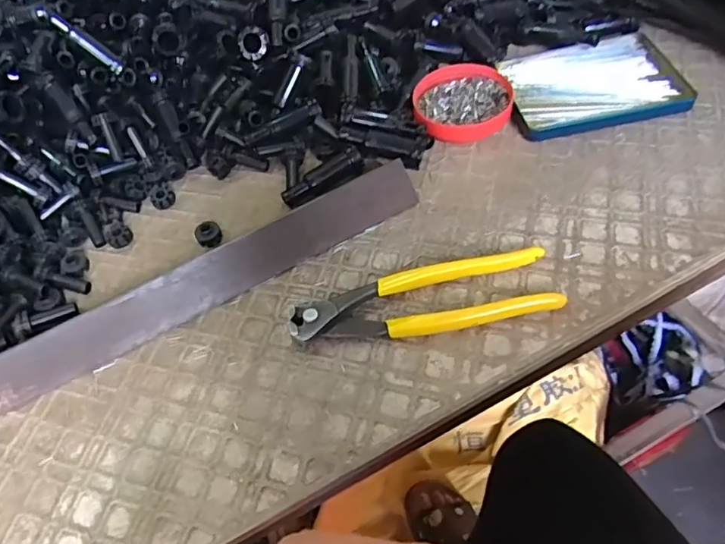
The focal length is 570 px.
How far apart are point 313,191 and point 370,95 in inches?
4.22

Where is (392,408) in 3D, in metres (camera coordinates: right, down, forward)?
(0.016, 0.079, 0.328)

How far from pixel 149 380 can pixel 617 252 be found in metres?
0.314

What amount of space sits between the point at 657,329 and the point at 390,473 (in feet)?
2.001

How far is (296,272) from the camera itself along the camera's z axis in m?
0.395

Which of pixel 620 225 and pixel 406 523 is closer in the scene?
pixel 620 225

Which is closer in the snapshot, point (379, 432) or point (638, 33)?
point (379, 432)

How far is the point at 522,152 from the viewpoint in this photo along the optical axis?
0.452 meters

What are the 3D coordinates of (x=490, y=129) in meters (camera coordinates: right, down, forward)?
(0.101, -0.114, 0.461)

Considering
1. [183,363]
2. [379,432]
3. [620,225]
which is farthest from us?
[620,225]

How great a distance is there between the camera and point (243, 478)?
31.1 centimetres

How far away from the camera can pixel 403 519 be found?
917 millimetres

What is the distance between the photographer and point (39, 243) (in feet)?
1.352

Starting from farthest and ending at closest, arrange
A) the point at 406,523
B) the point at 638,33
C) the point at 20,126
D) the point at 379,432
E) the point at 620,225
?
the point at 406,523, the point at 638,33, the point at 20,126, the point at 620,225, the point at 379,432

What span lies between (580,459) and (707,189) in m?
0.253

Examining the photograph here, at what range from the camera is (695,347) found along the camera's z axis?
1.155 m

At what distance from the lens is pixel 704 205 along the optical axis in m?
0.401

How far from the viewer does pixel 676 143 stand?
444mm

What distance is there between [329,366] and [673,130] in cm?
32.3

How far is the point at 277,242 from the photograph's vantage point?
395 mm

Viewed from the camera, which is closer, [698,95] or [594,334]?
[594,334]

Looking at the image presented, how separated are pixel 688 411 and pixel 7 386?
3.316 ft

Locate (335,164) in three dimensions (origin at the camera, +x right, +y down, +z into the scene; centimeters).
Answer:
(-2.1, -8.2, 43.2)
